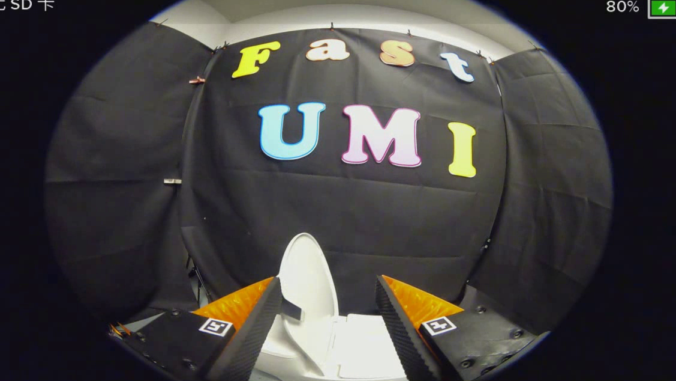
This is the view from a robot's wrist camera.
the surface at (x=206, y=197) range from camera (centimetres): 94
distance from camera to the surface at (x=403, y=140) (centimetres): 86
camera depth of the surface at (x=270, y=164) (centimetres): 91
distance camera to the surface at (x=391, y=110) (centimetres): 85
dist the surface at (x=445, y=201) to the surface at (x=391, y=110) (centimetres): 58
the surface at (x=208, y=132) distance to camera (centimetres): 91
